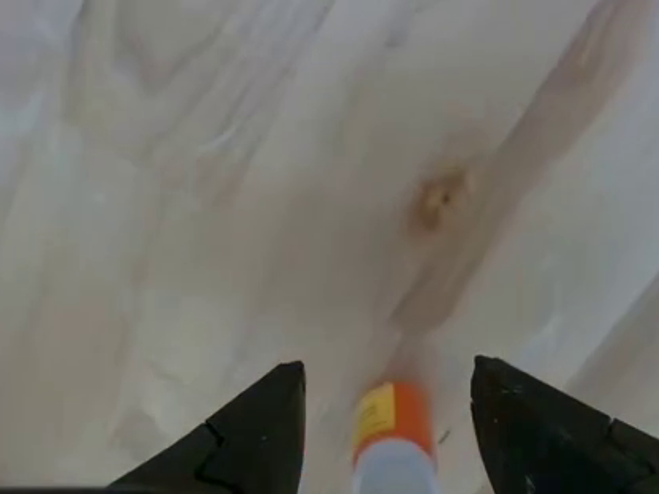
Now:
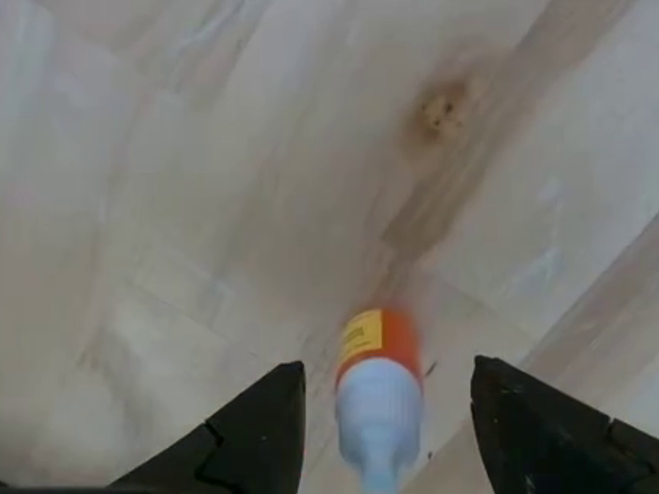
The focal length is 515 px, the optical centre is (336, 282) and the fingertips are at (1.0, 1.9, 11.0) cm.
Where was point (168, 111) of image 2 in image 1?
[188, 207]
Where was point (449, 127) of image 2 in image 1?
[448, 215]
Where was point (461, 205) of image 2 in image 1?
[465, 283]
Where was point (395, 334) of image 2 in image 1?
[406, 413]
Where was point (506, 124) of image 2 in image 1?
[503, 206]
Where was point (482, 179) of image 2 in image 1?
[482, 260]
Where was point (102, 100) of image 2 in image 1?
[126, 202]
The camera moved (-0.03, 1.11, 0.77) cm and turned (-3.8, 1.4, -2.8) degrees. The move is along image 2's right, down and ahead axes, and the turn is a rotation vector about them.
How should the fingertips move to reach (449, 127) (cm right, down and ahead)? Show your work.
In image 1: (448, 215)
Lens distortion: small
Corrected for the turn = (448, 215) rotated by (3.8, -1.4, 2.8) degrees = (440, 186)
Shift in y = 186 − 127 = 59 px
Pixels from centre = 186 − 282 = -96 px
Depth = (focal length × move down − pixels from centre × move ahead) ÷ shift = (515 × 1.11 − (-96) × 0.77) ÷ 59 = (571.65 − (-73.92)) ÷ 59 = 645.57 ÷ 59 = 10.9 cm
Right of the camera = (x − centre x) × depth ÷ focal length = (449 − 336) × 10.9 ÷ 515 = 2.4 cm
Down from the camera = (y − centre y) × depth ÷ focal length = (127 − 282) × 10.9 ÷ 515 = -3.3 cm
Offset = (right, down, depth) − fingertips = (2.4, -3.3, 10.9) − (1.0, 1.9, 11.0) = (1.4, -5.2, -0.1) cm
Between the fingers? no
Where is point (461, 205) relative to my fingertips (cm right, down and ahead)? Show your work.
In image 1: (465, 283)
Lens distortion: small
Corrected for the turn = (465, 283) rotated by (3.8, -1.4, 2.8) degrees = (453, 255)
Shift in y = 255 − 205 = 50 px
Pixels from centre = 255 − 282 = -27 px
Depth = (focal length × move down − pixels from centre × move ahead) ÷ shift = (515 × 1.11 − (-27) × 0.77) ÷ 50 = (571.65 − (-20.79)) ÷ 50 = 592.44 ÷ 50 = 11.8 cm
Right of the camera = (x − centre x) × depth ÷ focal length = (461 − 336) × 11.8 ÷ 515 = 2.9 cm
Down from the camera = (y − centre y) × depth ÷ focal length = (205 − 282) × 11.8 ÷ 515 = -1.8 cm
Offset = (right, down, depth) − fingertips = (2.9, -1.8, 11.8) − (1.0, 1.9, 11.0) = (1.9, -3.7, 0.8) cm
Between the fingers? no
